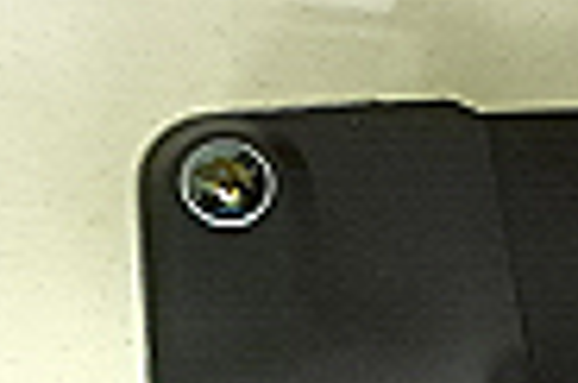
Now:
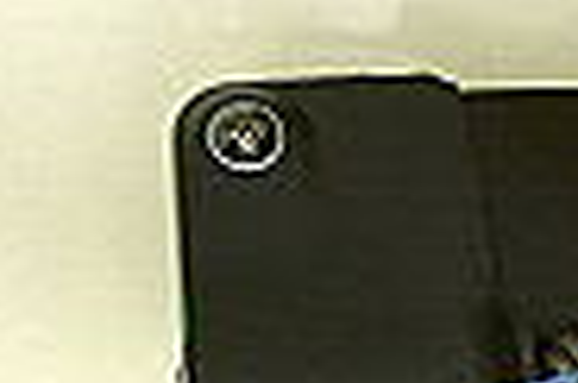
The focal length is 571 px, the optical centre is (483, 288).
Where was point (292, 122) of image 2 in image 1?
[282, 161]
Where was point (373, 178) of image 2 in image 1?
[381, 231]
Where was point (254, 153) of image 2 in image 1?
[236, 208]
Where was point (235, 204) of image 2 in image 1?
[214, 264]
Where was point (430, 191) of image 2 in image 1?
[448, 246]
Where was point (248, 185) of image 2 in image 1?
[230, 243]
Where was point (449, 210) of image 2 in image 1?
[470, 270]
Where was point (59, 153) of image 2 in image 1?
[18, 165]
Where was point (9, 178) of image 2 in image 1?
out of view
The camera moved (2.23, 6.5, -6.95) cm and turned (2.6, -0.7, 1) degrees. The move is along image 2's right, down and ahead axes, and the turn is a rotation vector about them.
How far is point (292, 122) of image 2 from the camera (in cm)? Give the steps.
Same point in image 1: (282, 161)
Lens distortion: small
Corrected for the turn = (282, 161) rotated by (-2.6, 0.7, -1) degrees = (290, 192)
Disparity in y = 192 - 122 = 70 px
Pixels from centre = 192 - 288 = -96 px
Depth = (focal length * move down - pixels from centre * move ahead) / disparity = (571 * 6.5 - (-96) * (-6.95)) / 70 = (3711.5 - 667.2) / 70 = 3044.3 / 70 = 43.5 cm
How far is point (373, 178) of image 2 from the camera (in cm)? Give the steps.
Same point in image 1: (381, 231)
Lens distortion: small
Corrected for the turn = (381, 231) rotated by (-2.6, 0.7, -1) degrees = (388, 259)
Disparity in y = 259 - 178 = 81 px
Pixels from centre = 259 - 288 = -29 px
Depth = (focal length * move down - pixels from centre * move ahead) / disparity = (571 * 6.5 - (-29) * (-6.95)) / 81 = (3711.5 - 201.55) / 81 = 3509.95 / 81 = 43.3 cm
